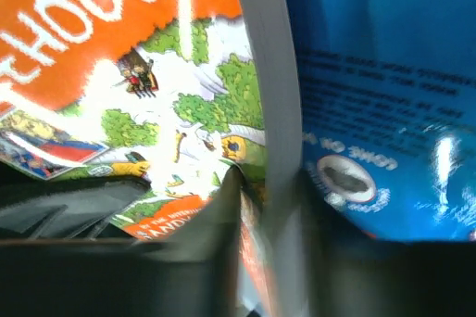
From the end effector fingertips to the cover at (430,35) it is 0.081 m.
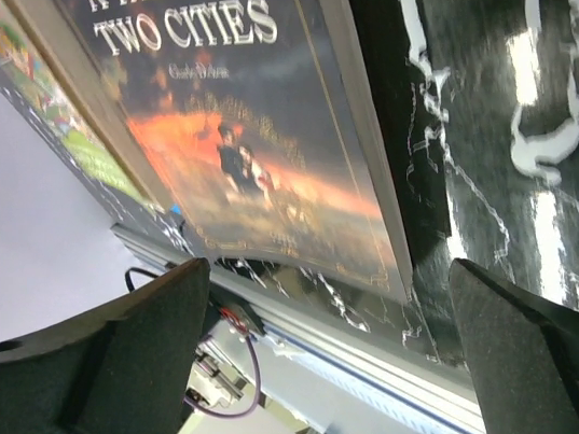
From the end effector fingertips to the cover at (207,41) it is 0.096 m.
